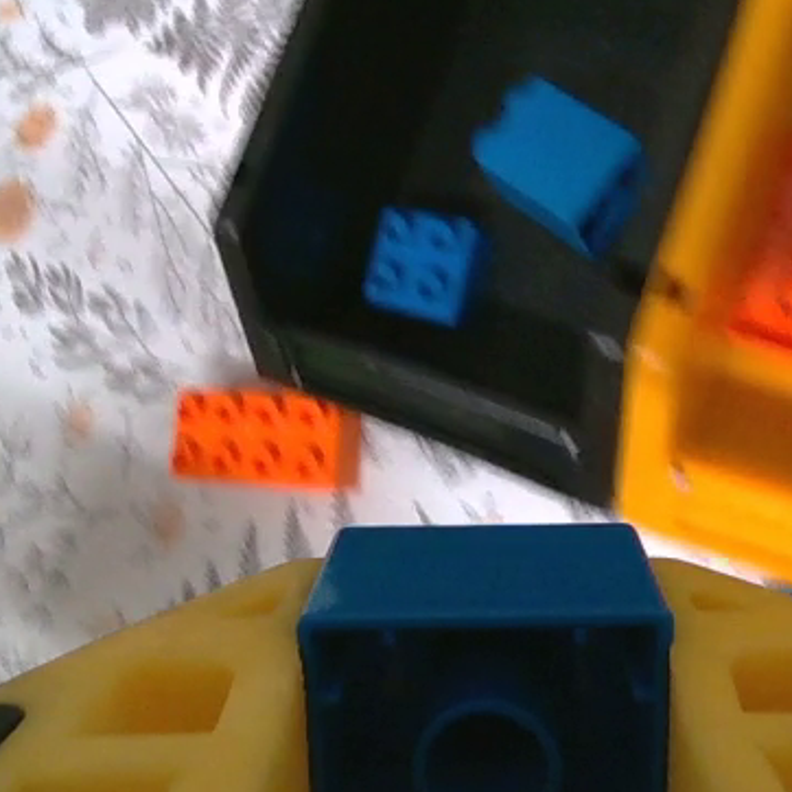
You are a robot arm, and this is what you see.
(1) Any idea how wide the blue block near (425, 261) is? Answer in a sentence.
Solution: The real width of the blue block near (425, 261) is roughly 3.5 cm.
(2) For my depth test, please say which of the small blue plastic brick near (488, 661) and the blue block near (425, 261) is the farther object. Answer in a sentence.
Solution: Of the small blue plastic brick near (488, 661) and the blue block near (425, 261), the one sitting further away is the blue block.
